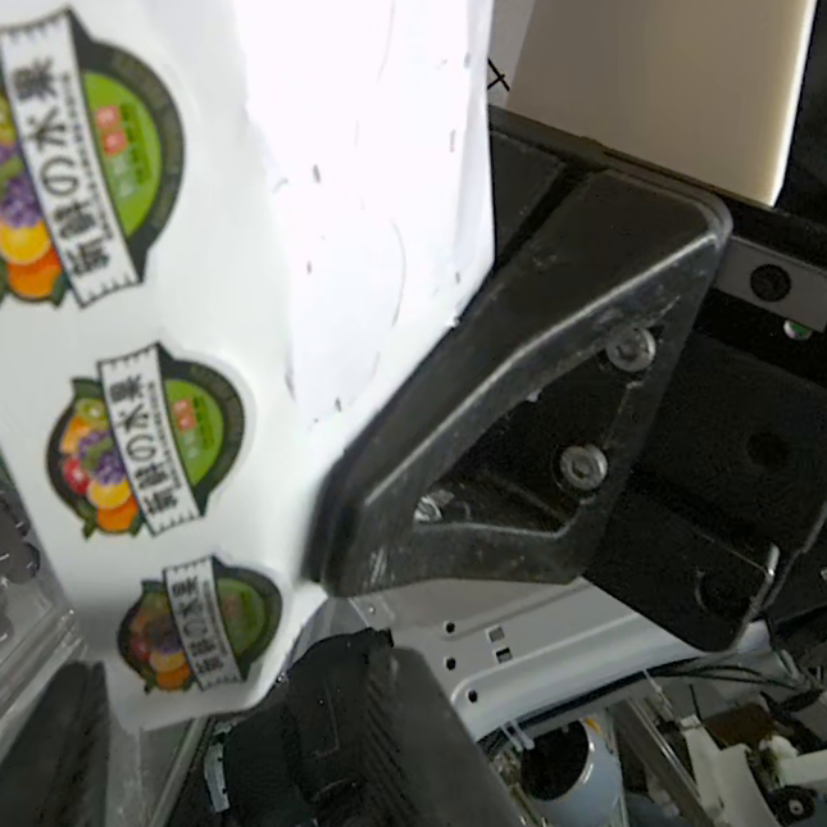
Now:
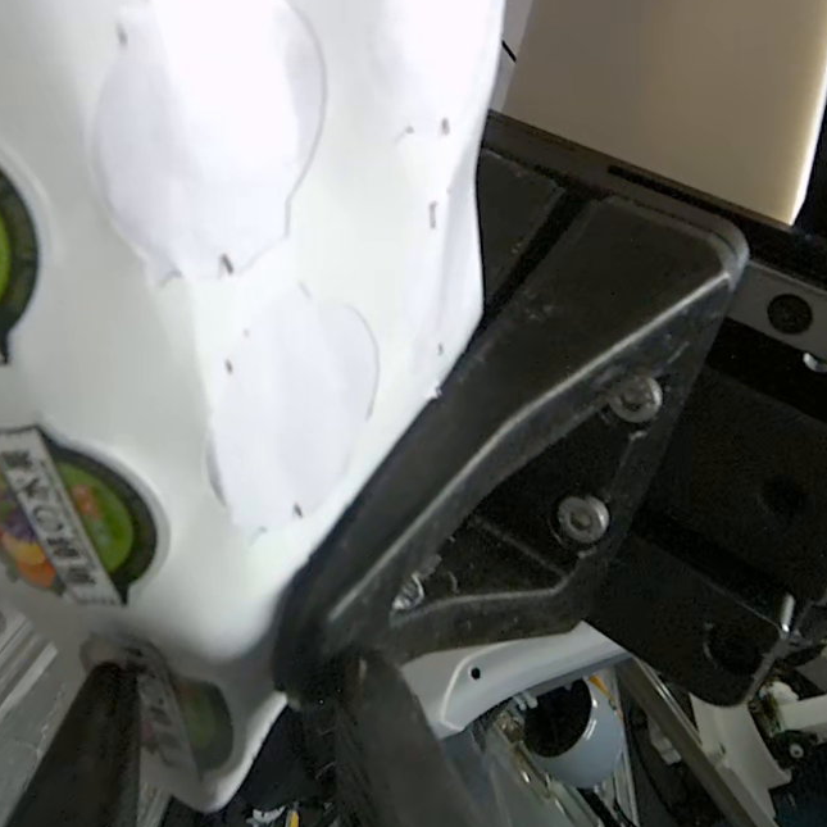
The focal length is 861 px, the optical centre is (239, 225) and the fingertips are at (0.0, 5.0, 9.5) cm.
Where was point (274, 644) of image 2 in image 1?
[315, 531]
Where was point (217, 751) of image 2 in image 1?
[260, 644]
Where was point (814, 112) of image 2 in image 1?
[788, 102]
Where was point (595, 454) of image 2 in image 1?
[595, 405]
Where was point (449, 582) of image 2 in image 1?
[463, 511]
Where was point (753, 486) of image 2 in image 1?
[738, 443]
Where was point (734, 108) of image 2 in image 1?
[715, 96]
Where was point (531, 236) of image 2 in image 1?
[536, 201]
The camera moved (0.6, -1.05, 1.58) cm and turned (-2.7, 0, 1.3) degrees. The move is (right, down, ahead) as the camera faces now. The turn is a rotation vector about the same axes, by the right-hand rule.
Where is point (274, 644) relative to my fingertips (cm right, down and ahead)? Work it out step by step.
In image 1: (315, 531)
Lens distortion: small
Without the rotation = (315, 531) rotated by (2.7, 0, -1.3) degrees = (320, 484)
Parallax in y = 484 - 644 = -160 px
Pixels from centre = 484 - 225 = 259 px
Depth = (focal length * move down - pixels from centre * move ahead) / parallax = (861 * (-1.05) - 259 * 1.58) / (-160) = (-904.05 - 409.22) / (-160) = -1313.27 / (-160) = 8.2 cm
Right of the camera: about 0.3 cm
Down from the camera: about 3.7 cm
From the fingertips = (right, down, depth) - fingertips = (0.3, 3.7, 8.2) - (0.0, 5.0, 9.5) = (0.3, -1.3, -1.3) cm
If I closed now, would that point be between the fingertips? maybe
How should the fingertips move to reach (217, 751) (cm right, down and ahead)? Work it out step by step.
In image 1: (260, 644)
Lens distortion: small
Without the rotation = (260, 644) rotated by (2.7, 0, -1.3) degrees = (268, 594)
Parallax in y = 594 - 751 = -157 px
Pixels from centre = 594 - 225 = 369 px
Depth = (focal length * move down - pixels from centre * move ahead) / parallax = (861 * (-1.05) - 369 * 1.58) / (-157) = (-904.05 - 583.02) / (-157) = -1487.07 / (-157) = 9.5 cm
Right of the camera: about -0.2 cm
Down from the camera: about 5.4 cm
From the fingertips = (right, down, depth) - fingertips = (-0.2, 5.4, 9.5) - (0.0, 5.0, 9.5) = (-0.2, 0.4, 0.0) cm
If I closed now, would that point be between the fingertips? yes
